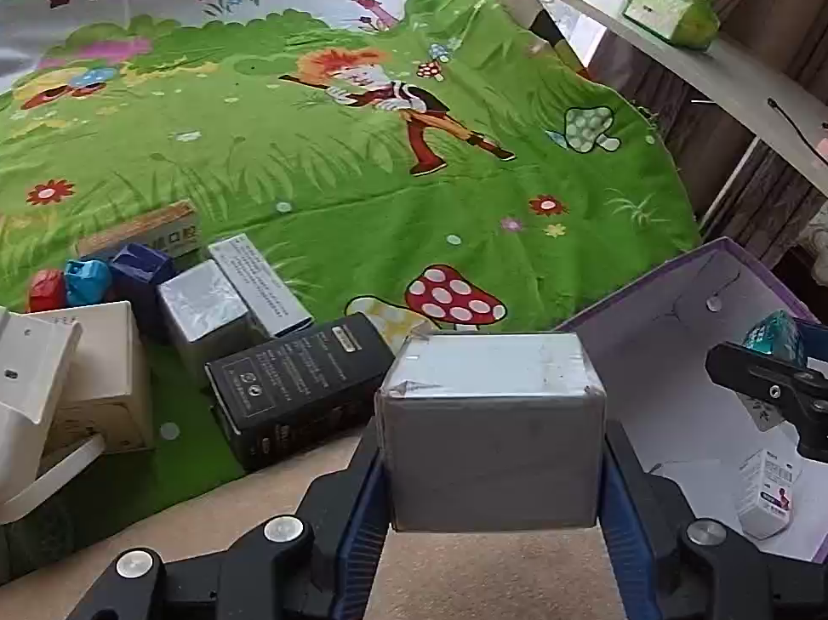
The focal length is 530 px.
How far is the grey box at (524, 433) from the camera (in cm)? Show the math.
Actual span ~ 4.5 cm
Edges: (378, 435), (605, 432)
Span in the image = sqrt((605 - 378)**2 + (435 - 432)**2) = 227 px
Depth = focal length * actual span / span in the image = 530 * 4.5 / 227 = 10.5 cm
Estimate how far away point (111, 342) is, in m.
0.18
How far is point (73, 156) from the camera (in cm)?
30.8
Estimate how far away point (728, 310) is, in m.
0.52
